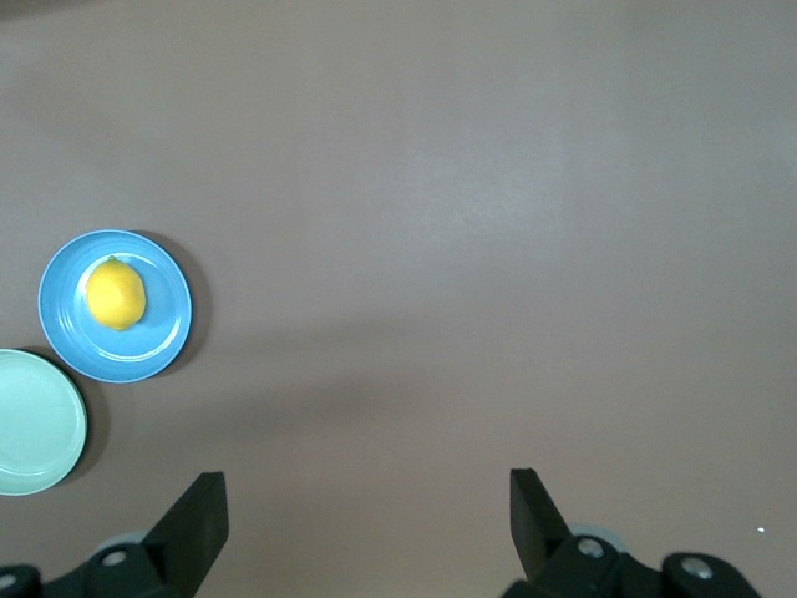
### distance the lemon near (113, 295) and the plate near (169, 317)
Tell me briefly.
Straight line: 7.4 centimetres.

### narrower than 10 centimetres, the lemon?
Yes.

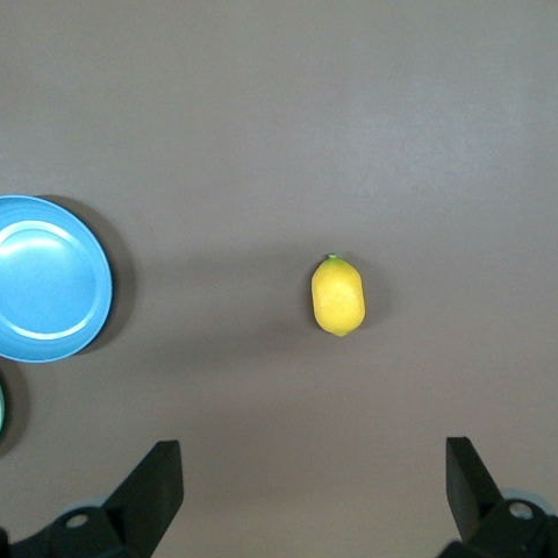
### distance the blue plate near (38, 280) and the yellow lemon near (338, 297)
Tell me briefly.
Straight line: 36.2 centimetres.

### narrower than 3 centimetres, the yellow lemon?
No.

